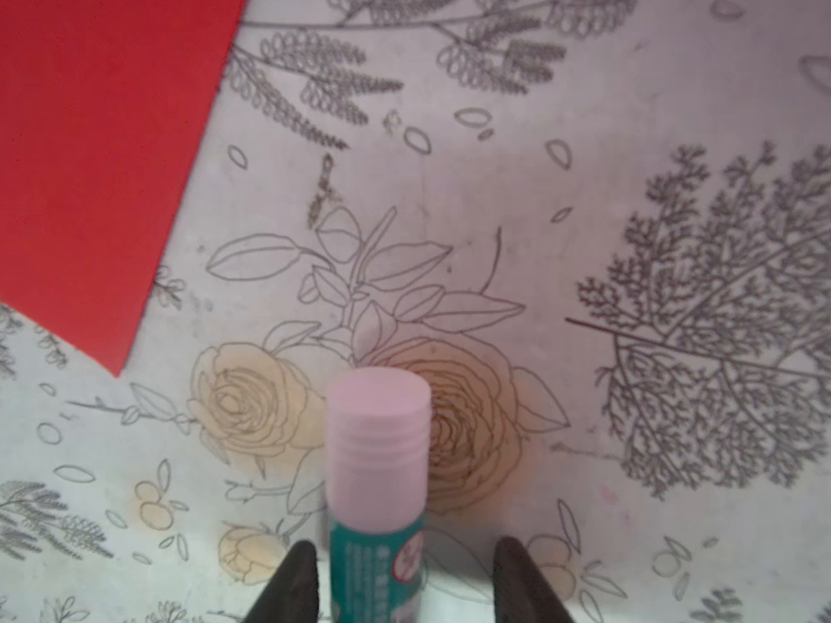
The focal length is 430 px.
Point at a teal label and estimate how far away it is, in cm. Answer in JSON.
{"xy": [374, 563], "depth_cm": 7.9}
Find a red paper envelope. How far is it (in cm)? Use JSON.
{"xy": [10, 81], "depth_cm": 8.2}
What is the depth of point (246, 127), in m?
0.081
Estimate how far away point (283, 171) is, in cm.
8.2
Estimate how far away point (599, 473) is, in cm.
8.8
